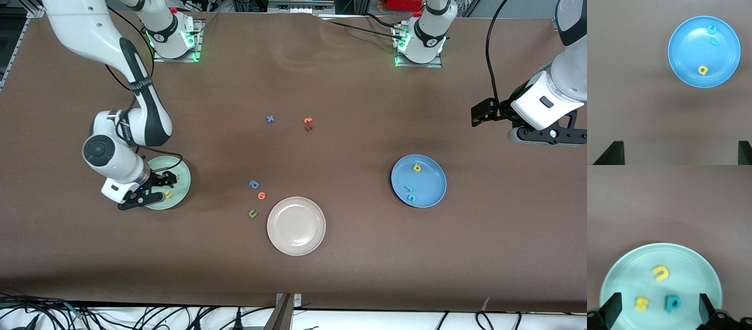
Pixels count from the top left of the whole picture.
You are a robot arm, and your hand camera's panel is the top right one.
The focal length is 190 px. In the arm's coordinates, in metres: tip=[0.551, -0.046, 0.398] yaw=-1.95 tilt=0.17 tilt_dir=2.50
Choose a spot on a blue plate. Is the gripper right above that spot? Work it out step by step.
Blue plate: pixel (683, 49)
Where the gripper would land: (696, 58)
Gap right in the image ≈ -0.036 m
Gap up in the image ≈ 0.026 m
Image right, in the arm's axes = (cos(yaw), sin(yaw)) = (cos(-1.95), sin(-1.95)) = (-0.370, -0.929)
Image up, in the arm's axes = (-sin(yaw), cos(yaw)) = (0.929, -0.370)
Move = gap right × image right + gap up × image up = -0.036 × (-0.370, -0.929) + 0.026 × (0.929, -0.370) = (0.037, 0.024) m
New position = tip + move = (0.551, -0.046) + (0.037, 0.024) = (0.588, -0.022) m
Length of the move = √(0.037² + 0.024²) = 0.044 m
Lined up (within 0.02 m)? 0.044 ≥ 0.02, so no
